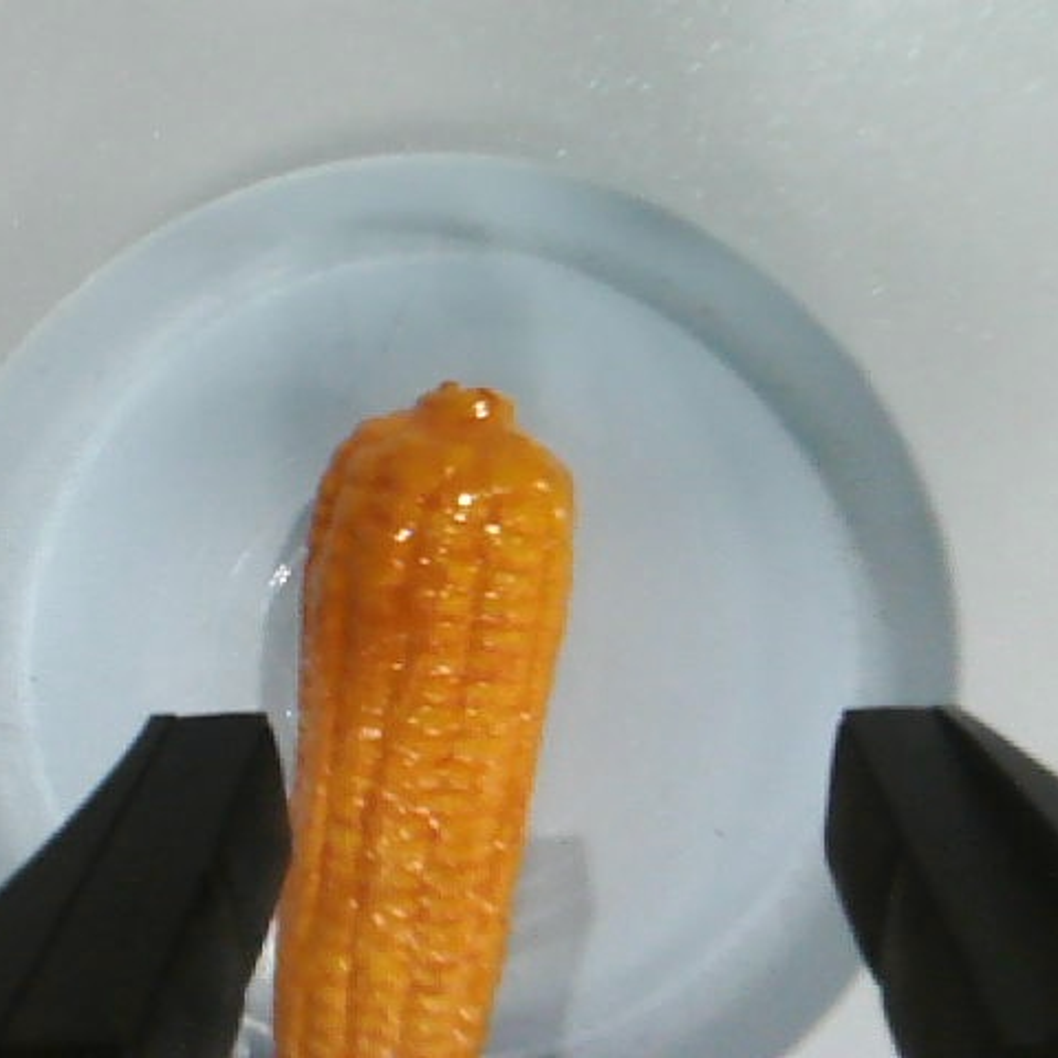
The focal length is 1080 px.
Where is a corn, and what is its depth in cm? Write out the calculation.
Location: (437, 574)
Opposite edges: (303, 716), (540, 733)
Span in pixels = sqrt((540 - 303)^2 + (733 - 716)^2) = 238 px
Real span ≈ 3.5 cm
Depth = focal length * real span / span in pixels = 1080 * 3.5 / 238 = 15.9 cm
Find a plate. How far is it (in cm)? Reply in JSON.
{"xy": [104, 583], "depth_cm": 19.8}
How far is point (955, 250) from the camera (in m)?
0.199
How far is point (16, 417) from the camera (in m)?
0.193
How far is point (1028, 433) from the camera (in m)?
0.203
